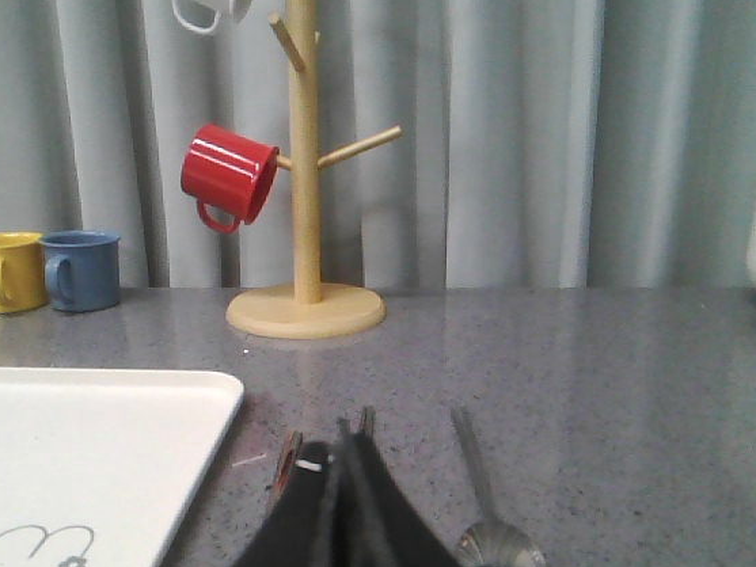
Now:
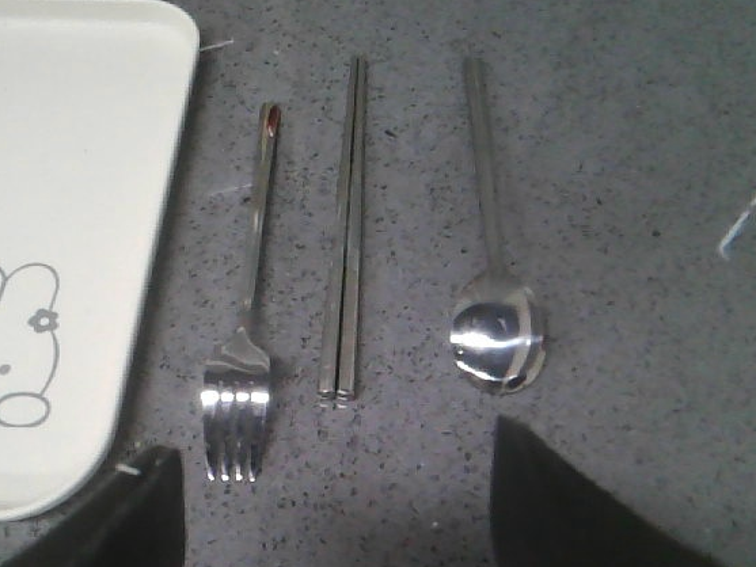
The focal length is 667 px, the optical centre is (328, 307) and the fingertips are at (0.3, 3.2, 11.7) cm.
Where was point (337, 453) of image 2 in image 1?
out of view
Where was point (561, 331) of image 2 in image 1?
out of view
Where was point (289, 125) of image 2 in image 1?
[309, 444]
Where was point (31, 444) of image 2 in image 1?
out of view
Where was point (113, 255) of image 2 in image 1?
[146, 521]
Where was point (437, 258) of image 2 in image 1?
[440, 526]
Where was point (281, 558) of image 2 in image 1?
out of view
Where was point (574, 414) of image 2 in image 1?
out of view
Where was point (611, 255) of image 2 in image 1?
[599, 527]
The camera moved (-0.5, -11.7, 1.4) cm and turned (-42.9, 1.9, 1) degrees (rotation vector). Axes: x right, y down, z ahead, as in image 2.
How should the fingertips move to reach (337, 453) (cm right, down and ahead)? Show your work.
Match in image 1: out of view, so can't triangulate
Depth ≈ 24.1 cm
Right of the camera = (x - centre x) × depth / focal length = (337 - 328) × 24.1 / 667 = 0.3 cm
Down from the camera = (y - centre y) × depth / focal length = (453 - 307) × 24.1 / 667 = 5.3 cm
Offset = (right, down, depth) - fingertips = (0.3, 5.3, 24.1) - (0.3, 3.2, 11.7) = (0.0, 2.1, 12.4) cm
Between the fingers? no
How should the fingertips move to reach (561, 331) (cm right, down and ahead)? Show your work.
Match in image 1: out of view, so can't triangulate
Depth ≈ 26.4 cm
Right of the camera = (x - centre x) × depth / focal length = (561 - 328) × 26.4 / 667 = 9.2 cm
Down from the camera = (y - centre y) × depth / focal length = (331 - 307) × 26.4 / 667 = 0.9 cm
Offset = (right, down, depth) - fingertips = (9.2, 0.9, 26.4) - (0.3, 3.2, 11.7) = (8.9, -2.3, 14.7) cm
Between the fingers? no
